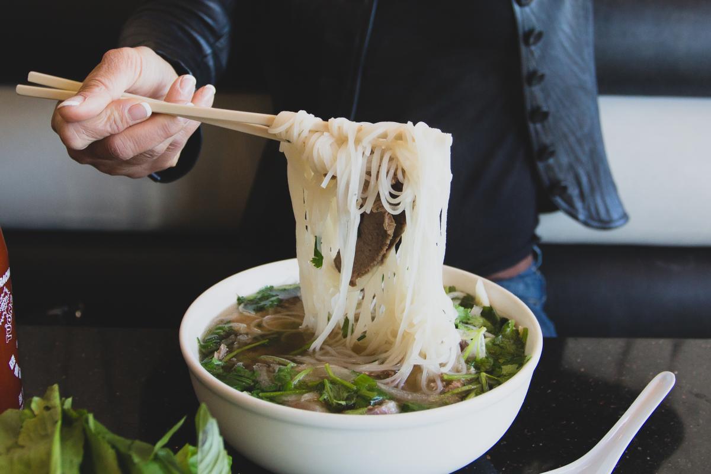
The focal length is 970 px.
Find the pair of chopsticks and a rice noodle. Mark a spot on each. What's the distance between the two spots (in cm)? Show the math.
Pair of chopsticks: at (157, 106), depth: about 59.9 cm
Rice noodle: at (335, 220), depth: about 60.3 cm
Difference across the image: about 13.1 cm
Depth difference = 60.3 - 59.9 = 0.4 cm
Distance = sqrt(difference across the image^2 + depth difference^2) = sqrt(13.1^2 + 0.4^2) = 13.1 cm
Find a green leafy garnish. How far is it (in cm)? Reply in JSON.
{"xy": [268, 298], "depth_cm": 64.1}
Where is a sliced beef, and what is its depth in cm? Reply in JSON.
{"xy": [374, 239], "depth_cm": 59.6}
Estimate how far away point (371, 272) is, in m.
0.60
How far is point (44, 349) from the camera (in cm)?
65.0
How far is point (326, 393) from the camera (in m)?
0.53
